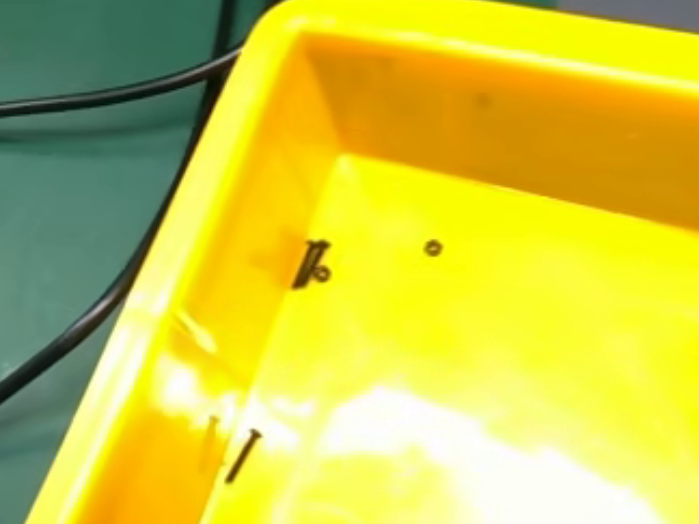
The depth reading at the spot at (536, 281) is 20 cm.
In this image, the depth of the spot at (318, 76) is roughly 20 cm.
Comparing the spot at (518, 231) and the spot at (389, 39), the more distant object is the spot at (518, 231).
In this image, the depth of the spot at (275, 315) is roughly 21 cm.
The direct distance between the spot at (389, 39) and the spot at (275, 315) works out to 8 cm.
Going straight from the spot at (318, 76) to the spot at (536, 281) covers 8 cm.
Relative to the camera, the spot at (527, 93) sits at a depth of 18 cm.
